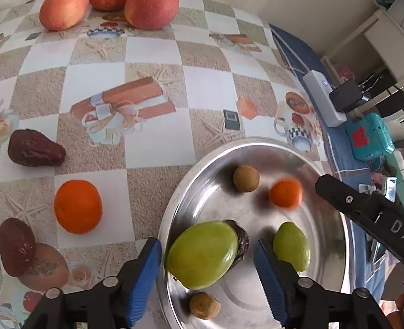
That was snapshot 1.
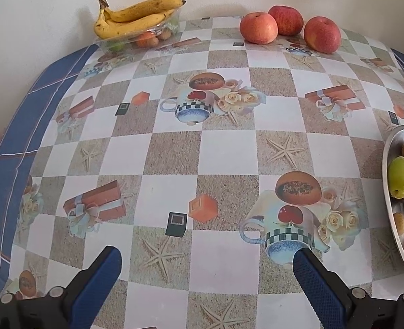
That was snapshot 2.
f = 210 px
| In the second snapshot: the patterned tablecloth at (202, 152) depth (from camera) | 24.3 centimetres. |
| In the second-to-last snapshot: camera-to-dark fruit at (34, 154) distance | 12.3 centimetres. |
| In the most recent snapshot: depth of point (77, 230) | 21.6 centimetres. |
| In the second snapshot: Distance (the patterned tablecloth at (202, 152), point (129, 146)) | 10.1 centimetres. |
